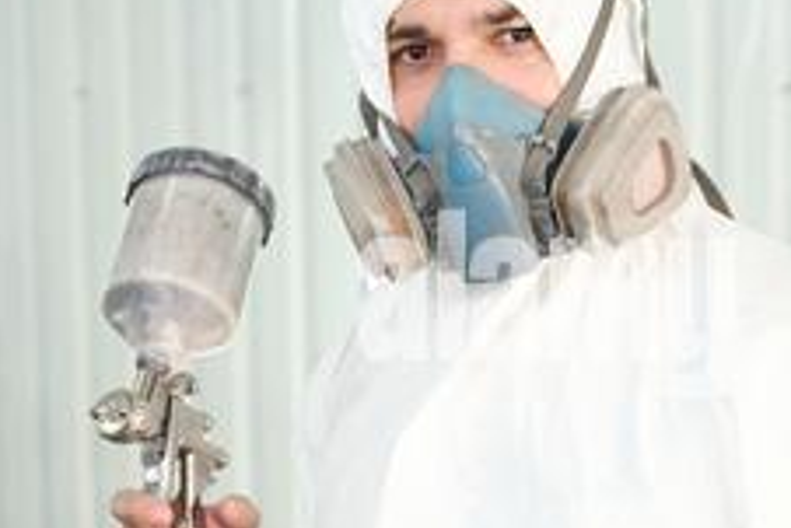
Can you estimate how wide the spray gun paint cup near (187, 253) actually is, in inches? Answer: 3.3 inches
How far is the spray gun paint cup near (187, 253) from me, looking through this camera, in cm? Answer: 142.1 centimeters
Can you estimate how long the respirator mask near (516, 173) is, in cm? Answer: 22.1 centimeters
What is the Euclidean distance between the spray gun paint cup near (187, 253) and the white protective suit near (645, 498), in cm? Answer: 32.2 centimeters
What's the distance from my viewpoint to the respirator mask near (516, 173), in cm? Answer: 145.0 centimeters
